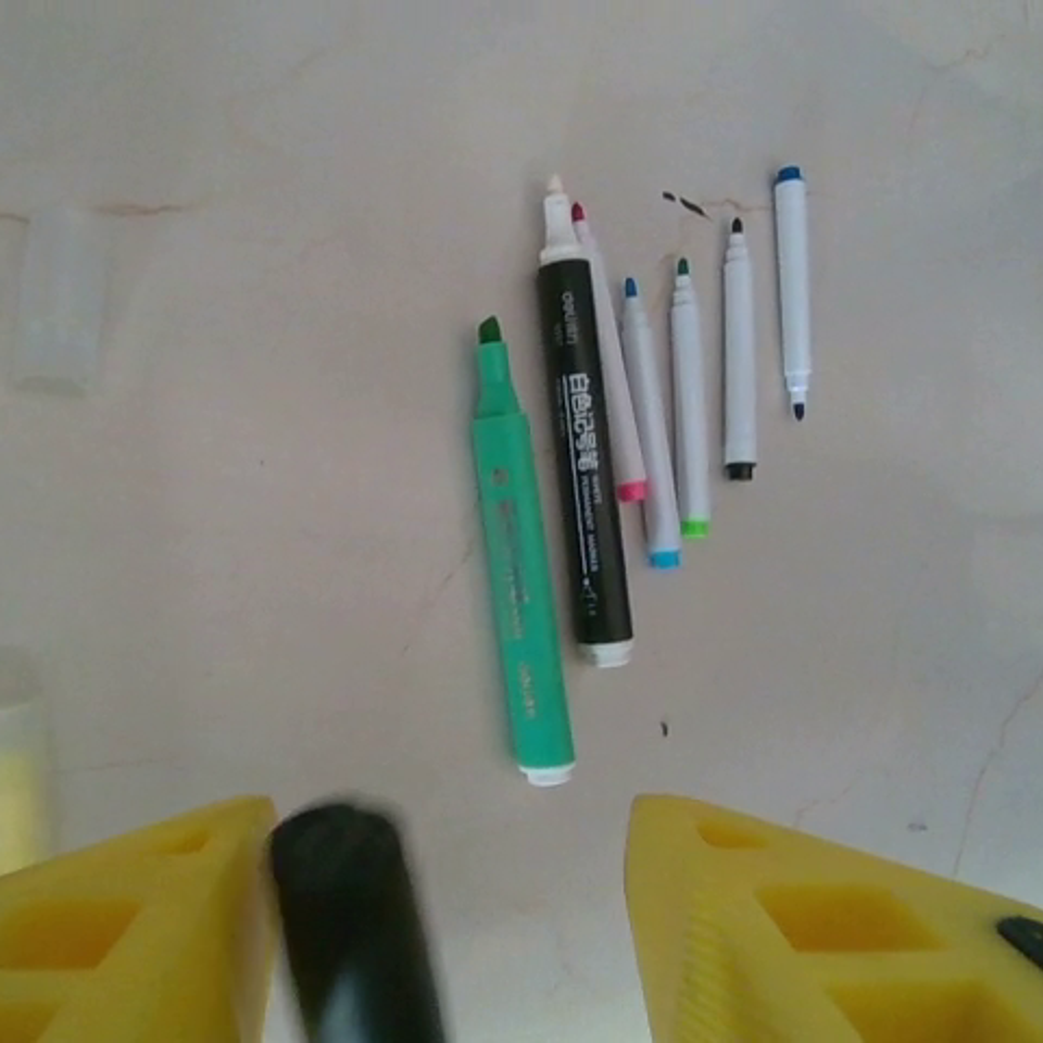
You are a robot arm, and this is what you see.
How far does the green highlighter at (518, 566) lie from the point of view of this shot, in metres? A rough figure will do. approx. 0.22 metres
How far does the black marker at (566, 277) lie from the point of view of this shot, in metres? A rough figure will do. approx. 0.23 metres
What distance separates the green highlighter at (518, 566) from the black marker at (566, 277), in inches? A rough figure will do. approx. 3 inches
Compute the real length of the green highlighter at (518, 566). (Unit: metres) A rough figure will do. approx. 0.13 metres
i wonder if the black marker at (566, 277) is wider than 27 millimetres no
